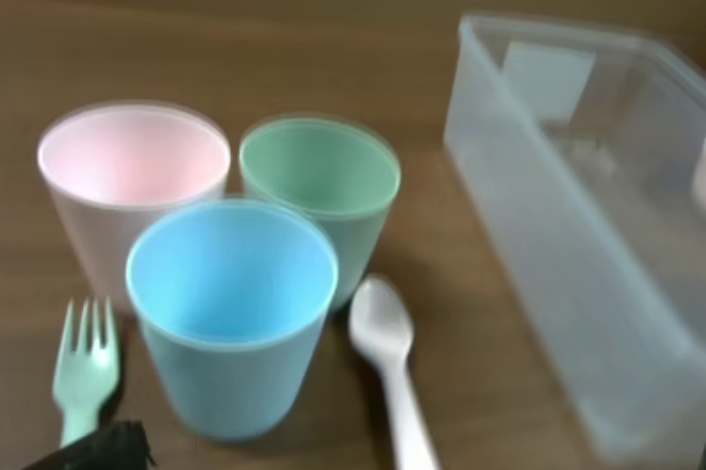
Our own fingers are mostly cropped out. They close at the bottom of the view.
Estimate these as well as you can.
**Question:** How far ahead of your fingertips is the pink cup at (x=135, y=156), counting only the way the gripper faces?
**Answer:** 203 mm.

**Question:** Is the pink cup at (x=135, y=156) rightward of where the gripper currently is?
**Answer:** Nope.

